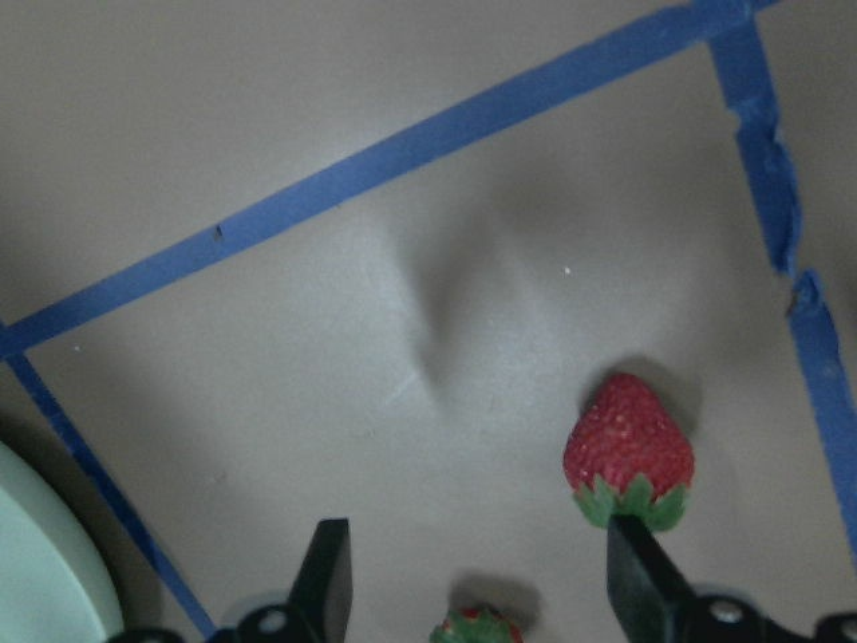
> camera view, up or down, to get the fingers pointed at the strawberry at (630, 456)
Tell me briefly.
Needs to go up.
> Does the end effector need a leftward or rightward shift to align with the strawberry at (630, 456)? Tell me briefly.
From what I can see, right.
